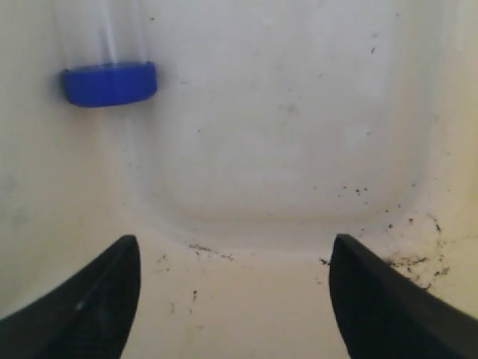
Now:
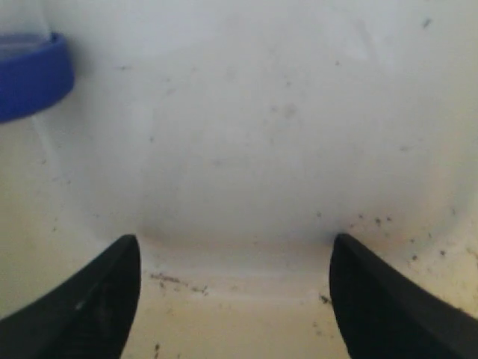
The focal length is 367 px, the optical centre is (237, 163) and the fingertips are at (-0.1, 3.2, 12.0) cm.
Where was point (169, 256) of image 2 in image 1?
[204, 229]
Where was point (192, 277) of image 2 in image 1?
[220, 246]
